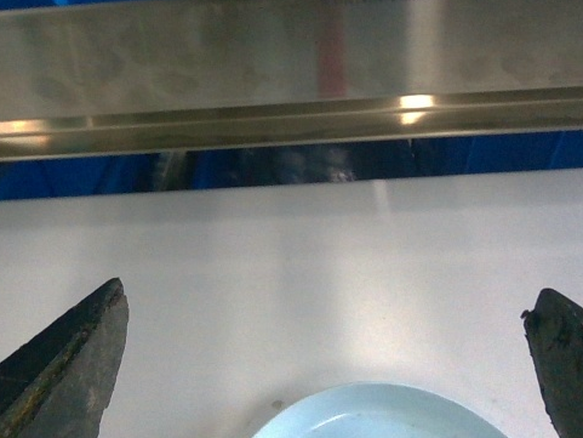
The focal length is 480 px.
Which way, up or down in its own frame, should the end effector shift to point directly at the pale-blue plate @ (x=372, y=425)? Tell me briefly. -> Shift down.
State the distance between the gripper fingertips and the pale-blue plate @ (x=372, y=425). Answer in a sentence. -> From the fingertips, the distance to the pale-blue plate @ (x=372, y=425) comes to 19.9 centimetres.
